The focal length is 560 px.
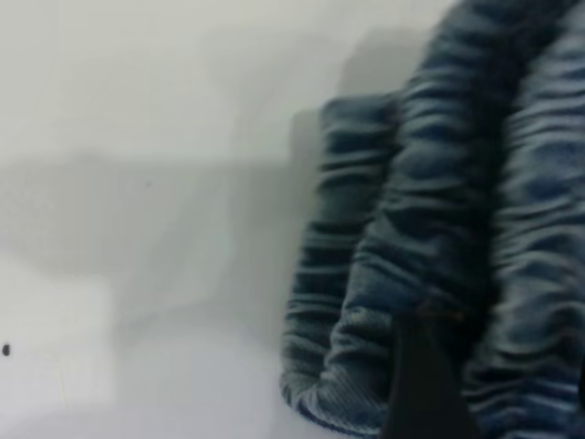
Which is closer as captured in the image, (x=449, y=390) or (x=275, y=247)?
(x=449, y=390)

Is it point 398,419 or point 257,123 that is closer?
point 398,419

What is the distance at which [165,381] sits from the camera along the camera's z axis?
0.13 meters

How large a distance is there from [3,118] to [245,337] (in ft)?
0.26

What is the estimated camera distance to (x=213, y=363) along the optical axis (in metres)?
0.13

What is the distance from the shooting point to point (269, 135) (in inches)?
5.84

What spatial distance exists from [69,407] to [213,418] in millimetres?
32

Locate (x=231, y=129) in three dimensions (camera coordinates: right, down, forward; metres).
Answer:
(-0.018, -0.025, 0.146)

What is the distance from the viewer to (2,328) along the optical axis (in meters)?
0.13

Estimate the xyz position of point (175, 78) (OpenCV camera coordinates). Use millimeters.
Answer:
(-32, -38, 146)

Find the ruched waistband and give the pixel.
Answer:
(410, 229)

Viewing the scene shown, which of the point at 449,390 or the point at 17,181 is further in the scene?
the point at 17,181

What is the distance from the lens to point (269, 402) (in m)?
0.14

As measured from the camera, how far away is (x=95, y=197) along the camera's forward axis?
0.446 ft

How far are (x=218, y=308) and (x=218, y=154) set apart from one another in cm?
4.0

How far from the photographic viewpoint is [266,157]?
0.482 feet

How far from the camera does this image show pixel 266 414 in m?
0.13
